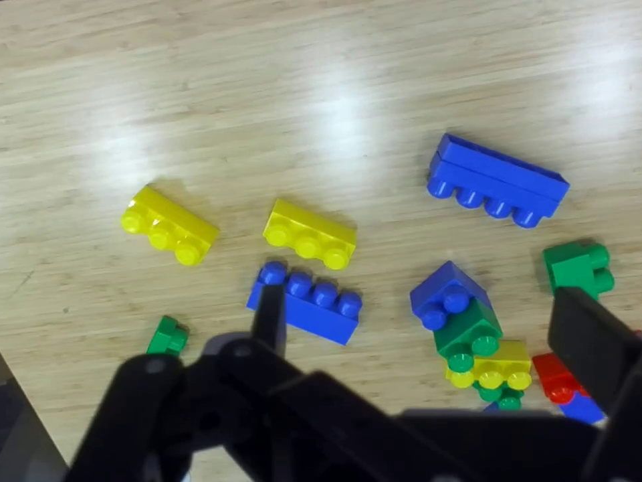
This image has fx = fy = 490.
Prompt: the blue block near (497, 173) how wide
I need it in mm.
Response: 61 mm

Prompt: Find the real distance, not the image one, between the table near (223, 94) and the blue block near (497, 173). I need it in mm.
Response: 285 mm

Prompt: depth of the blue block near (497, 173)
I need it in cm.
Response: 48.0 cm

